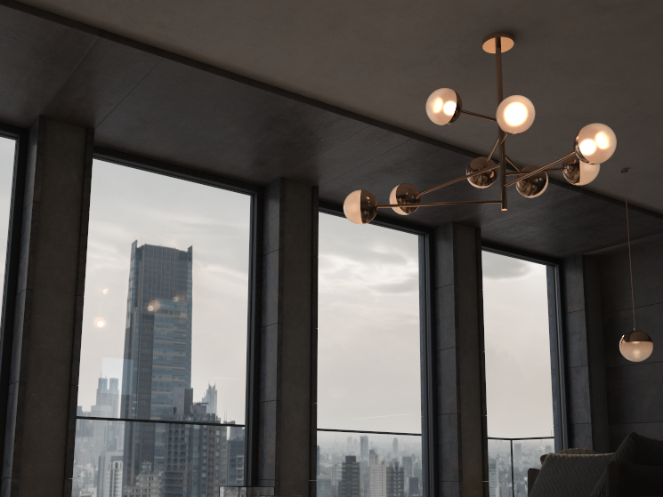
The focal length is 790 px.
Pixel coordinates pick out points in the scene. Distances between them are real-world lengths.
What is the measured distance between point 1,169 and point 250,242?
1980 millimetres

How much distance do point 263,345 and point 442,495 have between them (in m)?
2.25

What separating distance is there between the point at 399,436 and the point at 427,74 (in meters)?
3.36

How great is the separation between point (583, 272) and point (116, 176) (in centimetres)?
509

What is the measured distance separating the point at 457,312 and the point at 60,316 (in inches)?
144

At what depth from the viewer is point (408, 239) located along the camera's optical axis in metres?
7.52

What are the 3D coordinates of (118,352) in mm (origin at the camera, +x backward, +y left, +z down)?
(-5573, 1533, 747)

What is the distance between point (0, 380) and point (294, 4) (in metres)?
2.99

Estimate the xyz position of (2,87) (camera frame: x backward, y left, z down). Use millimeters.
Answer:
(-4990, 2063, -1004)

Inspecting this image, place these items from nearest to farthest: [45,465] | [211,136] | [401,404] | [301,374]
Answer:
1. [45,465]
2. [211,136]
3. [301,374]
4. [401,404]

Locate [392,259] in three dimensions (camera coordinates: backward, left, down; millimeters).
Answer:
(-7344, -569, 103)

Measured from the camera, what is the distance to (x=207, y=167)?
6.24m

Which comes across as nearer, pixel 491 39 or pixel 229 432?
pixel 491 39

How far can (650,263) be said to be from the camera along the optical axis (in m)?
8.25

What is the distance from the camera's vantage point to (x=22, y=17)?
14.0 feet

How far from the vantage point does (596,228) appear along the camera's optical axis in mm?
7697

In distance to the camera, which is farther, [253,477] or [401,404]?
[401,404]

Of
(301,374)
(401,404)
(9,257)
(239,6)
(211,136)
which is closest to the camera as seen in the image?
(239,6)

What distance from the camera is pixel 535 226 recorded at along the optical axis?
7.64m

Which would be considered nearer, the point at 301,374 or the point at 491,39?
the point at 491,39

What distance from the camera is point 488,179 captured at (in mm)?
4910

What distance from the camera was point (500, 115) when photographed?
4033 mm

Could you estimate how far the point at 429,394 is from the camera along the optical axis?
722cm
